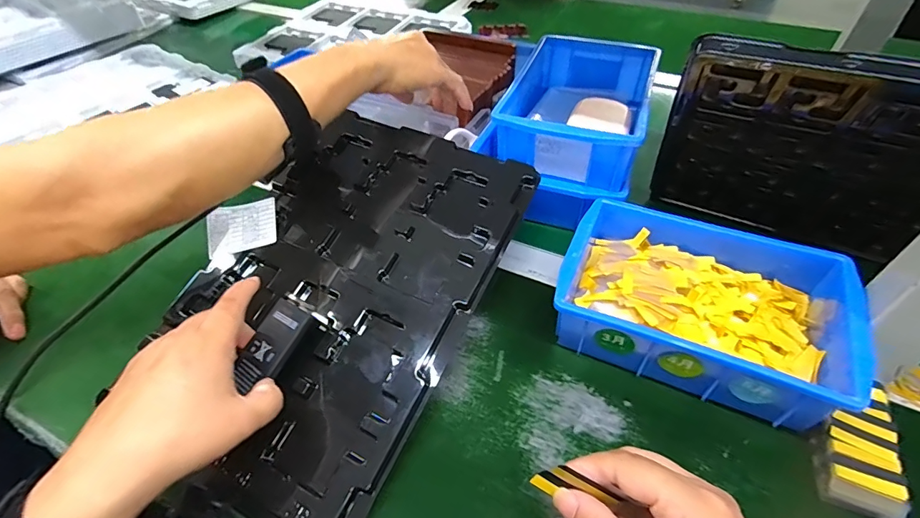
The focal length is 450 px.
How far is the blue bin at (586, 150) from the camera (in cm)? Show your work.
Edge pixels: (495, 105), (643, 142)
Real span ~ 15.9 cm
Span in pixels = sqrt((643 - 495)**2 + (142 - 105)**2) = 153 px
Distance = focal length * real span / span in pixels = 450 * 15.9 / 153 = 46.8 cm
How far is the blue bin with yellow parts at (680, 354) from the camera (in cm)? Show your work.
Edge pixels: (556, 279), (875, 357)
Real span ~ 26.2 cm
Span in pixels = sqrt((875 - 556)**2 + (357 - 279)**2) = 328 px
Distance = focal length * real span / span in pixels = 450 * 26.2 / 328 = 35.9 cm
